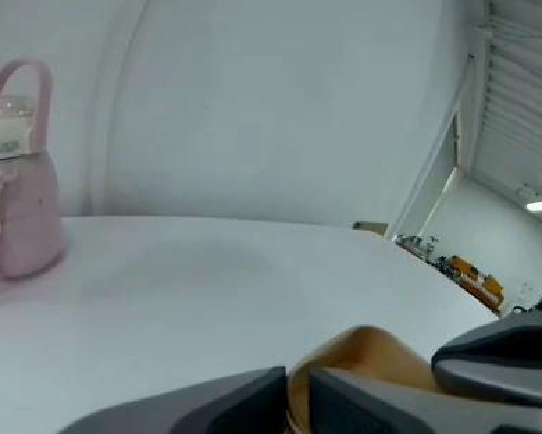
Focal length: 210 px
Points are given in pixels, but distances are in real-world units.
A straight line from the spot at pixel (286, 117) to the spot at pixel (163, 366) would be 56.6 centimeters long.
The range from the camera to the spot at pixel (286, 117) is 54.0 centimeters.
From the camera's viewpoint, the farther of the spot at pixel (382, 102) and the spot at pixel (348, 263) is the spot at pixel (382, 102).
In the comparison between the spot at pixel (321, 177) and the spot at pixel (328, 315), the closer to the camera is the spot at pixel (328, 315).
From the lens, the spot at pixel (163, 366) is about 13.0 centimeters away.
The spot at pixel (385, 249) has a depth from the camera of 62.6 centimeters.
